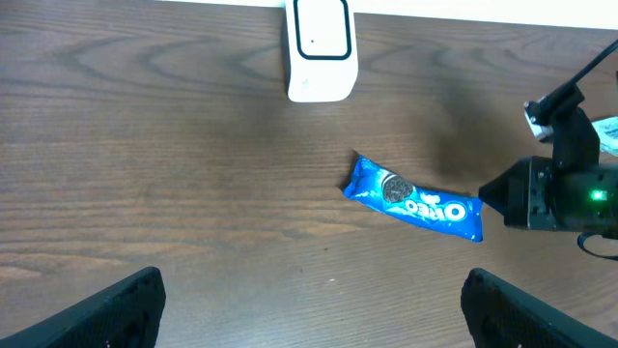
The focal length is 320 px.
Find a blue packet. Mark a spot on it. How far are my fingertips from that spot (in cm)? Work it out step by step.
Where the fingertips would meet: pixel (308, 285), depth ≈ 9.5 cm
Blue packet: pixel (442, 212), depth ≈ 40.2 cm
Ahead = object depth - fingertip depth = 40.2 - 9.5 = 30.7 cm
Right of the fingertips ≈ 16.9 cm
Down from the fingertips ≈ 1.4 cm
Distance = √(ahead² + right² + down²) = √(30.7² + 16.9² + 1.4²) = 35.1 cm
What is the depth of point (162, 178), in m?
0.36
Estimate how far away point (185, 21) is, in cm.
43.2
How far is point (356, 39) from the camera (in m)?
0.50
